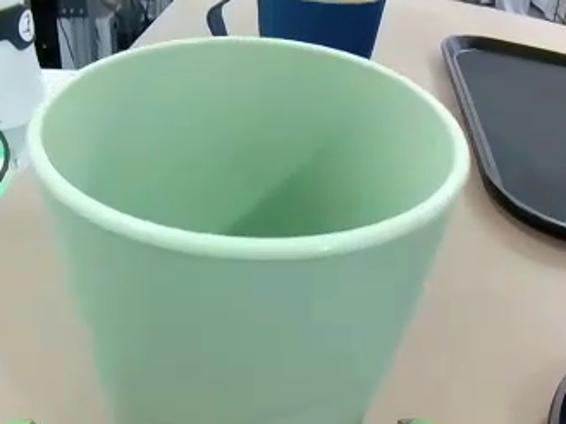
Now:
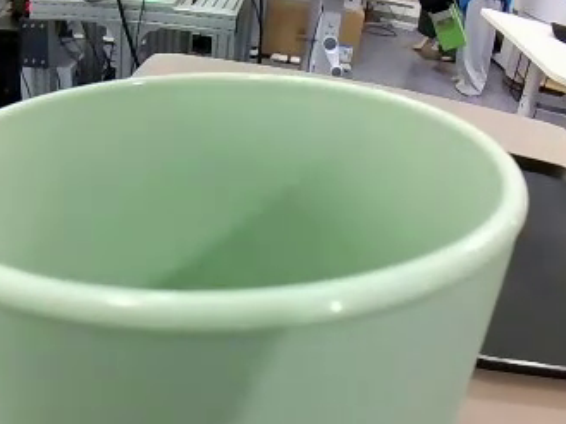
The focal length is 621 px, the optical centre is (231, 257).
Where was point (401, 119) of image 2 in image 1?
moved
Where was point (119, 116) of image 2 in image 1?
moved
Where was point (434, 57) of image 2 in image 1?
[472, 0]
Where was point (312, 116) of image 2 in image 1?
moved
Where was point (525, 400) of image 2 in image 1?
out of view
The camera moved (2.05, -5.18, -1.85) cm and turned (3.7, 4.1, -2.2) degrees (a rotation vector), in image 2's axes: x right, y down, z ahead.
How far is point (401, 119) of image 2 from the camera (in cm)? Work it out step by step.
In image 1: it moved, so can't triangulate
Estimated depth ≈ 10.3 cm
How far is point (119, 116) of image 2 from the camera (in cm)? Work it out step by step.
In image 1: it moved, so can't triangulate
Estimated depth ≈ 11.4 cm
